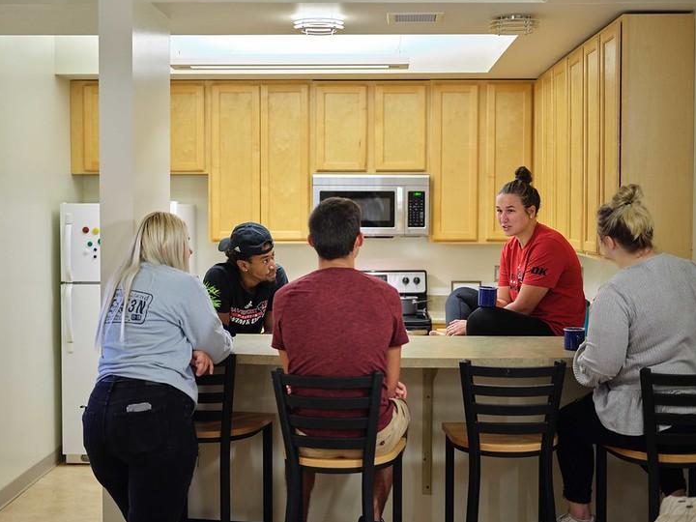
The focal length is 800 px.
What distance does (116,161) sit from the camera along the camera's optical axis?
3035mm

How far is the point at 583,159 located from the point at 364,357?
2.05 m

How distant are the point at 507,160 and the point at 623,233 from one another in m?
2.67

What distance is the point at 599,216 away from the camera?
2.66 meters

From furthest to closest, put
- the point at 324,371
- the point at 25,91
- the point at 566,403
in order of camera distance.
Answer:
the point at 25,91
the point at 566,403
the point at 324,371

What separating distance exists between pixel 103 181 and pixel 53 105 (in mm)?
2221

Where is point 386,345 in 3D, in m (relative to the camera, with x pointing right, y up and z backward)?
(0.12, -0.26, -2.47)

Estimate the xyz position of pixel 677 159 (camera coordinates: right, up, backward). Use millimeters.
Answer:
(1393, 432, -3391)

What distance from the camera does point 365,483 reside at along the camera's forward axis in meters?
2.46

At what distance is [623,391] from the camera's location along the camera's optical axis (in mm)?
2598

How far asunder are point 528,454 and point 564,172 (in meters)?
2.14

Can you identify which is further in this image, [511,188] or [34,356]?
[34,356]

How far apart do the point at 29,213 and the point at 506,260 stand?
2727 mm

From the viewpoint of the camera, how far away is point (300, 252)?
566 centimetres

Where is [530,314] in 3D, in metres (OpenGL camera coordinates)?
(0.78, -0.23, -3.44)

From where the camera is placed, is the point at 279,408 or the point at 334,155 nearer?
the point at 279,408

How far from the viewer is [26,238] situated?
4.57 meters

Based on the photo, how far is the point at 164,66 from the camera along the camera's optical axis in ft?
11.2

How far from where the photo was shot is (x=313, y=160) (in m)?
5.23

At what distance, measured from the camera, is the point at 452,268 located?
223 inches

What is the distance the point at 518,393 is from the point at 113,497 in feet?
4.46

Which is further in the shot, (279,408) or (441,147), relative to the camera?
(441,147)

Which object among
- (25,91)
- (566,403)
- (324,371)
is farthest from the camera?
(25,91)
